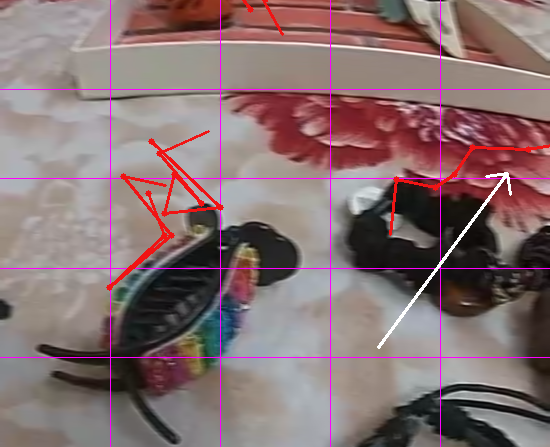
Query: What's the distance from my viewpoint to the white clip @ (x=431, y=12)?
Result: 43.8 cm
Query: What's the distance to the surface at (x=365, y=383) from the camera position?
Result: 15.5 cm
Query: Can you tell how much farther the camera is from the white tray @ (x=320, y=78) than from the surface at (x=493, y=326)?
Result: 12.8 cm
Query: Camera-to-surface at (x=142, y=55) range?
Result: 28.6 cm
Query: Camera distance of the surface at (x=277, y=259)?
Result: 18.1 cm
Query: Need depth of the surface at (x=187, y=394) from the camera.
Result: 14.8 cm
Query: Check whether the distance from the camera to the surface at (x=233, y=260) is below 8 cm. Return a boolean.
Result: false
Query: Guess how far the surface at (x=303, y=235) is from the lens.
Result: 21.1 cm
